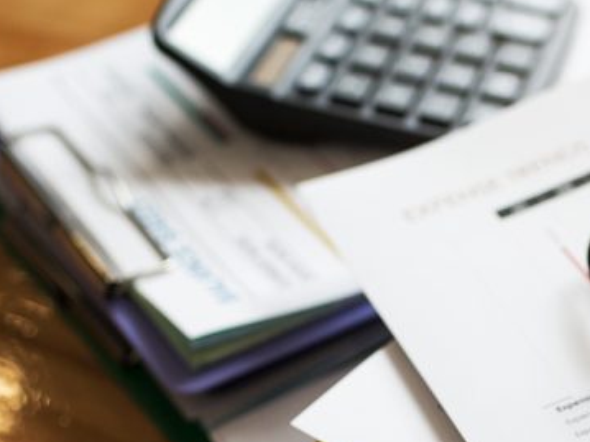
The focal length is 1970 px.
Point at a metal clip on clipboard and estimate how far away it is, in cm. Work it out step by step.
Position in the image: (110, 201)
Endpoints: (23, 130), (148, 275)
Apparent size = √((148 − 23)² + (275 − 130)²) = 191 px
Physical size ≈ 8.4 cm
Distance = focal length × physical size ÷ apparent size = 1970 × 8.4 ÷ 191 = 86.6 cm
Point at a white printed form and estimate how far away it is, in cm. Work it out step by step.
Position in the image: (168, 186)
Endpoints: (2, 71), (329, 304)
Apparent size = √((329 − 2)² + (304 − 71)²) = 402 px
Physical size ≈ 18.2 cm
Distance = focal length × physical size ÷ apparent size = 1970 × 18.2 ÷ 402 = 89.2 cm
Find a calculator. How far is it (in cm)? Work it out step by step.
Position in the image: (354, 33)
Endpoints: (160, 5), (559, 59)
Apparent size = √((559 − 160)² + (59 − 5)²) = 403 px
Physical size ≈ 19.0 cm
Distance = focal length × physical size ÷ apparent size = 1970 × 19.0 ÷ 403 = 92.9 cm
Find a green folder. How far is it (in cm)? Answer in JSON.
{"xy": [112, 367], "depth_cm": 87.1}
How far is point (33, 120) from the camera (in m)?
0.927
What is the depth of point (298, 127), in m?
0.911
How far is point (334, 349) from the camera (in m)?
0.853
